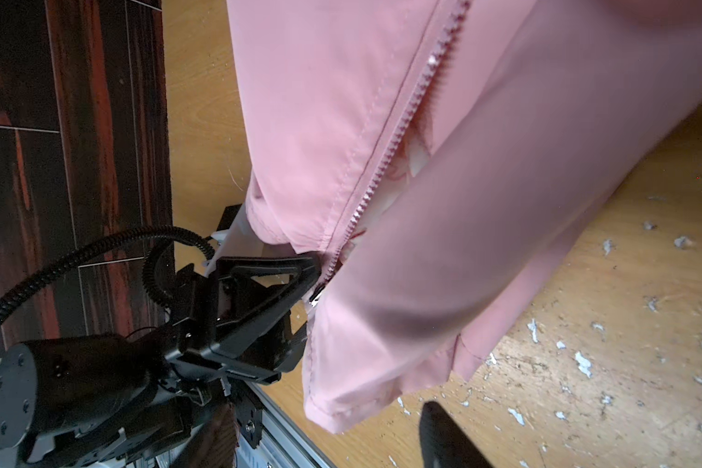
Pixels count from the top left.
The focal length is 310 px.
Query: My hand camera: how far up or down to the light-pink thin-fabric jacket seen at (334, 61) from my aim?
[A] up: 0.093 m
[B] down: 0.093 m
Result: A
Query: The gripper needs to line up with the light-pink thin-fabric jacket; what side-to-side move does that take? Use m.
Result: Right: 0.006 m.
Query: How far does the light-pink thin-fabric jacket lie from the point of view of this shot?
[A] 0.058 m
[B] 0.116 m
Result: B
